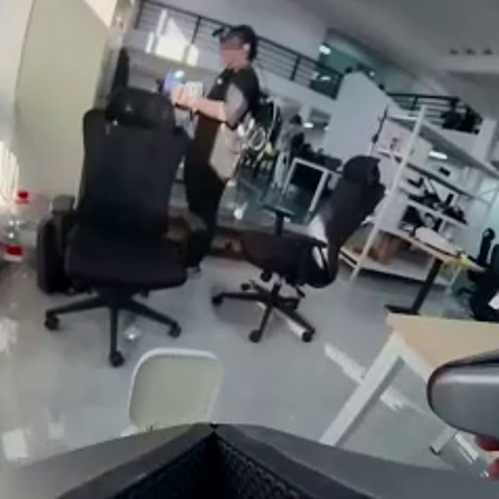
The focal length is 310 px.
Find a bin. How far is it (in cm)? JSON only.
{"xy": [170, 389], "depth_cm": 63.0}
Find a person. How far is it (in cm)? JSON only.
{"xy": [230, 115], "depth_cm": 171.7}
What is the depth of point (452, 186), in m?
3.054
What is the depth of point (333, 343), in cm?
191.9
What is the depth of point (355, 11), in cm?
223.9
